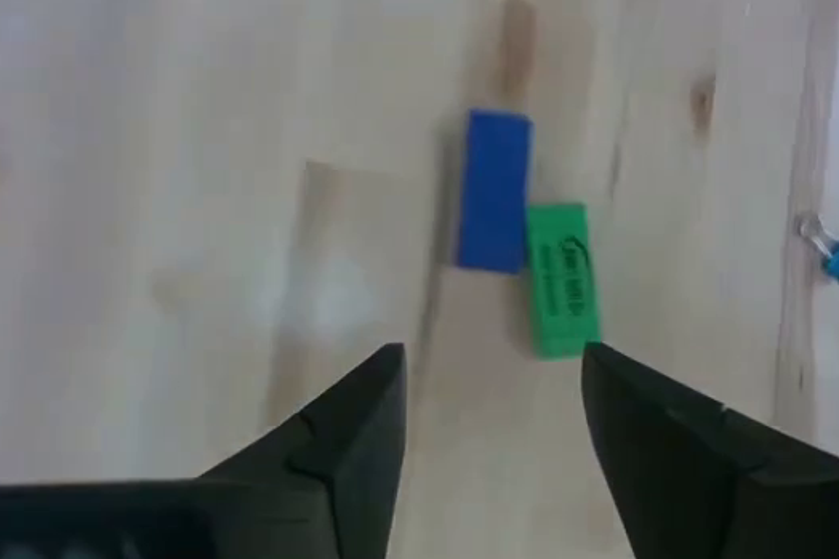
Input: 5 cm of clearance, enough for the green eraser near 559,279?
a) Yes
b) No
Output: a) Yes
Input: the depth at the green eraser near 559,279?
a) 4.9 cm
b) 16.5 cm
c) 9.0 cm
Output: b) 16.5 cm
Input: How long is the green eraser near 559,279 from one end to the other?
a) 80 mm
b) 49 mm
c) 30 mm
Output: b) 49 mm
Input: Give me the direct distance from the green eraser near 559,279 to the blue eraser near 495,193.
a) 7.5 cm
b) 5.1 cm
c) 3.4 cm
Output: c) 3.4 cm
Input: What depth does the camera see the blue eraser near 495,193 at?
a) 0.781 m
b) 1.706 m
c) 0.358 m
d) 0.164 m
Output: d) 0.164 m
